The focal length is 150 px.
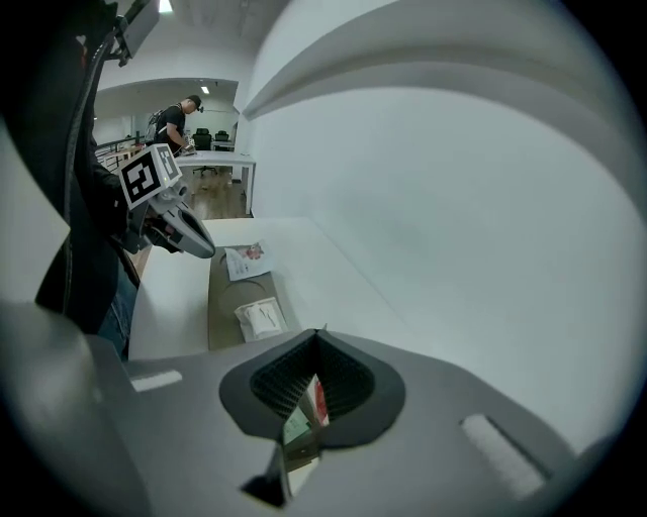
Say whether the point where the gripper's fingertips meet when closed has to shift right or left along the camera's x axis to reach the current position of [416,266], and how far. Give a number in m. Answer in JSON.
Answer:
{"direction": "right", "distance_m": 0.247}

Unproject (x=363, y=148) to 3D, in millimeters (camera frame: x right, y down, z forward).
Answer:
(143, -345, 433)

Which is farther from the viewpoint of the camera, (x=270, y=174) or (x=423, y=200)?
(x=270, y=174)

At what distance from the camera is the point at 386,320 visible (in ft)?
1.198

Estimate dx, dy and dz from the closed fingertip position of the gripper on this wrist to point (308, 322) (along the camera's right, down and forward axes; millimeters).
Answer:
(-16, 95, 204)

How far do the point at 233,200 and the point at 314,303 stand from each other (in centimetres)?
271.0

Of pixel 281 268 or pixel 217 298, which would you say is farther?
pixel 281 268

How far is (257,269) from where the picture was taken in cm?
28.8

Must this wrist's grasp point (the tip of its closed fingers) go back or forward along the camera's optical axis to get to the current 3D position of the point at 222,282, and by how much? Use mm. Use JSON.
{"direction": "forward", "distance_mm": 139}

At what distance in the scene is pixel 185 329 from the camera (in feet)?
0.689

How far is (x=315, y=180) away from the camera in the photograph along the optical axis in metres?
0.669

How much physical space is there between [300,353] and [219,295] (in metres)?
0.208

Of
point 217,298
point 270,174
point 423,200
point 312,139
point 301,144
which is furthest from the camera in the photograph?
point 270,174

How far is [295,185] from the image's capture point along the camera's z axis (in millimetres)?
840

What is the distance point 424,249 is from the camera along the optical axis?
12.76 inches

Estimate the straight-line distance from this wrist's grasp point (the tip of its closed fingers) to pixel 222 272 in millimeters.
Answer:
235

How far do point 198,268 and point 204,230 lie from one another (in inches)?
5.81

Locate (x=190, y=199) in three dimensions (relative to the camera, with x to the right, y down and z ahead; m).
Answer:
(-2.164, -0.914, 2.031)

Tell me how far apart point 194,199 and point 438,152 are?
3069 mm

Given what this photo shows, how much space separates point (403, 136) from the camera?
31.8 cm

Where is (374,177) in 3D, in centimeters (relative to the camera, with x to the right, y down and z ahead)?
(16.5, -23.1, 41.7)

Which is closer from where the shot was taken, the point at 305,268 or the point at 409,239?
the point at 409,239

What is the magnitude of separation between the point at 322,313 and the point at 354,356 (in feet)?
0.932

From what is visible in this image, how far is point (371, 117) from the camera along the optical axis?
15.01 inches

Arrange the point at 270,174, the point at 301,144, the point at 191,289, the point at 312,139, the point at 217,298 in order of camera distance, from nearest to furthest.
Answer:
1. the point at 217,298
2. the point at 191,289
3. the point at 312,139
4. the point at 301,144
5. the point at 270,174

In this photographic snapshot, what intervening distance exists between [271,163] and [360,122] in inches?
39.93

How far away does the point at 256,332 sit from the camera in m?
0.177
